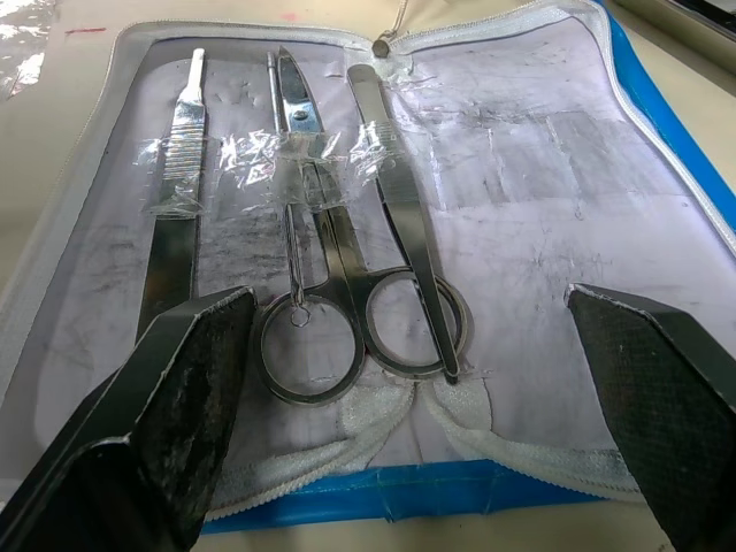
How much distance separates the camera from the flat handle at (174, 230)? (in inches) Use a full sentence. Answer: The flat handle at (174, 230) is at a depth of 4.3 in.
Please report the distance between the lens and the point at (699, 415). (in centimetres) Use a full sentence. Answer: The point at (699, 415) sits 6.1 cm from the camera.
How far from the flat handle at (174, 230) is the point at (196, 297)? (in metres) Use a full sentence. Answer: Between the point at (196, 297) and the flat handle at (174, 230), the distance is 0.022 m.
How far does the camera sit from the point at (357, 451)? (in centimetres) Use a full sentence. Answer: In this image, the depth of the point at (357, 451) is roughly 8.3 cm.
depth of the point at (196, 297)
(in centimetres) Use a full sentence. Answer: The camera is separated from the point at (196, 297) by 9.8 cm.
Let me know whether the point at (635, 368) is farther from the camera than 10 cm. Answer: No.
